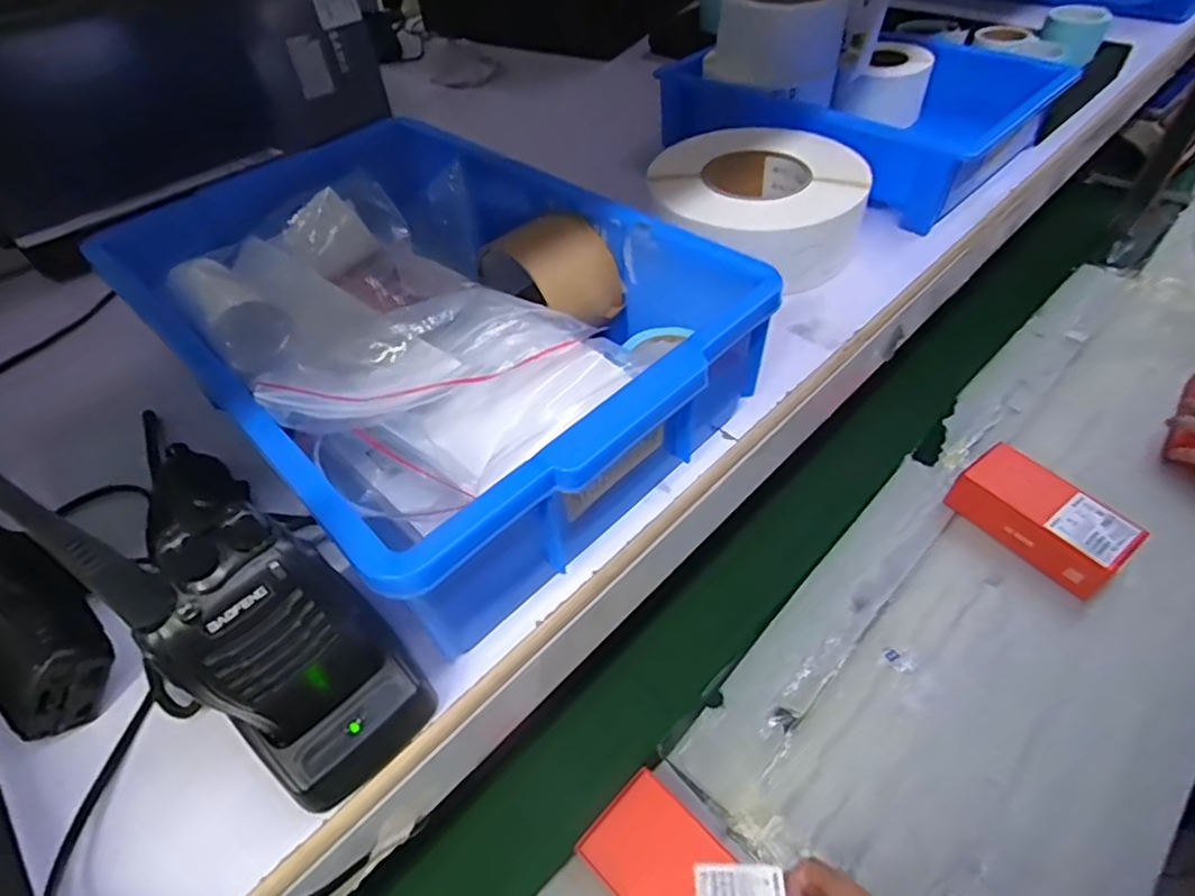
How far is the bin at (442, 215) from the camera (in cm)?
38.6
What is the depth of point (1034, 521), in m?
0.76
